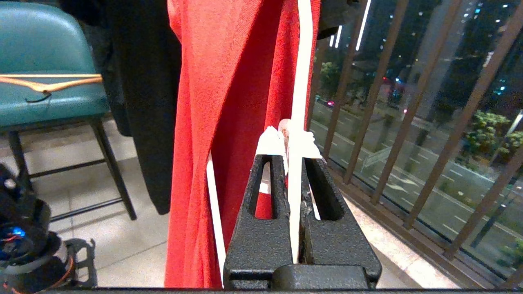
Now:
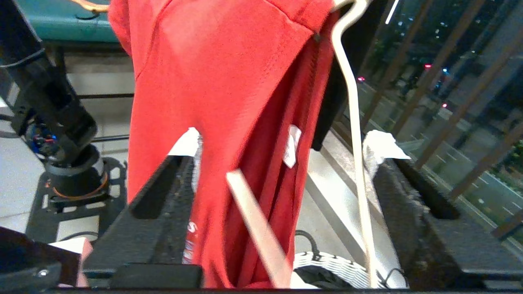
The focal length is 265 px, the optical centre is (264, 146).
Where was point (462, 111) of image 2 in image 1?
[412, 111]
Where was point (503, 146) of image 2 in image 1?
[455, 136]
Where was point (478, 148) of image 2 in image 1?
[436, 141]
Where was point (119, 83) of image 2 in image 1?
[82, 153]
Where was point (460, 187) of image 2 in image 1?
[431, 181]
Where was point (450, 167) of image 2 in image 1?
[418, 164]
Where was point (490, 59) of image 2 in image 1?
[423, 62]
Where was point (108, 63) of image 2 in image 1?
[69, 134]
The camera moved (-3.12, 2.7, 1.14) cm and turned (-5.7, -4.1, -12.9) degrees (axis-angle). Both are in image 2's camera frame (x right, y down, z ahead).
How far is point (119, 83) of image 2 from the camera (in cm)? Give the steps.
Same point in image 1: (82, 153)
Lens distortion: small
Corrected for the turn = (82, 153) rotated by (5.7, 4.1, 12.9) degrees = (113, 90)
Shift in y = 90 - 83 = 7 px, too small to triangulate
Depth by eye ≈ 140.2 cm
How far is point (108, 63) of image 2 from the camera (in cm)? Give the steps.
Same point in image 1: (69, 134)
Lens distortion: small
Corrected for the turn = (69, 134) rotated by (5.7, 4.1, 12.9) degrees = (104, 69)
Shift in y = 69 - 63 = 6 px, too small to triangulate
Depth by eye ≈ 131.5 cm
